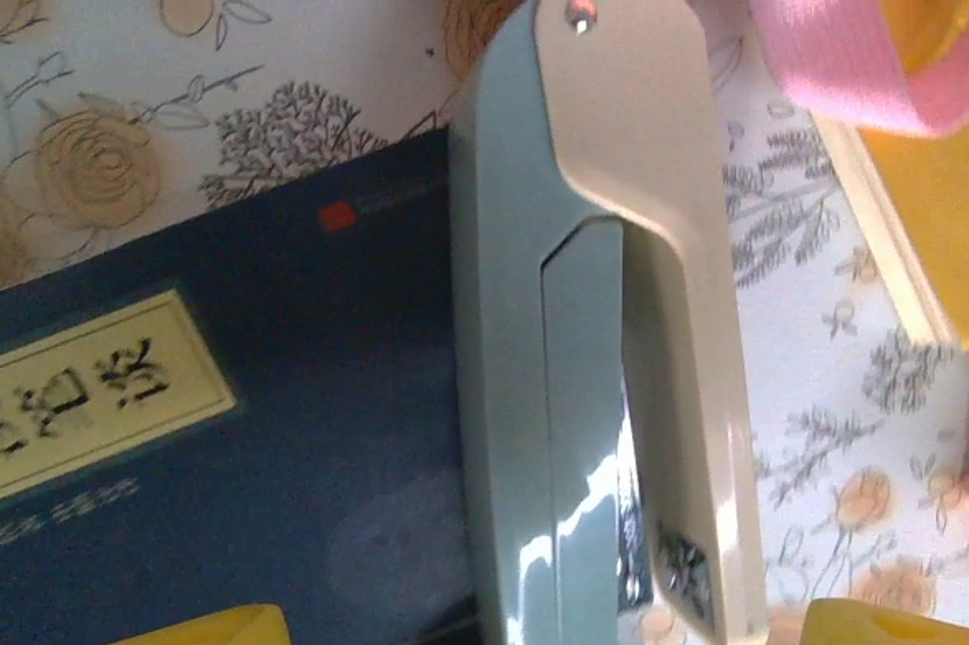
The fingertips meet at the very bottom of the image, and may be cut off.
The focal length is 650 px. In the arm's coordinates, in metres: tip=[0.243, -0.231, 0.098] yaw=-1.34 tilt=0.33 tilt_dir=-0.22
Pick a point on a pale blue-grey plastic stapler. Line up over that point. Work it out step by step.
Pale blue-grey plastic stapler: at (560, 411)
Where the gripper would land: (516, 534)
Offset right in the image ≈ 0.010 m
Offset up in the image ≈ 0.025 m
Image right, in the arm's axes = (cos(yaw), sin(yaw)) = (cos(-1.34), sin(-1.34)) = (0.229, -0.973)
Image up, in the arm's axes = (-sin(yaw), cos(yaw)) = (0.973, 0.229)
Move = offset right * image right + offset up * image up = 0.010 * (0.229, -0.973) + 0.025 * (0.973, 0.229) = (0.027, -0.004) m
Goal = tip + move = (0.243, -0.231) + (0.027, -0.004) = (0.270, -0.235) m
Distance to move = sqrt(0.027^2 + (-0.004)^2) = 0.027 m
Lined up before the move (within 0.02 m)? 0.027 >= 0.02, so no
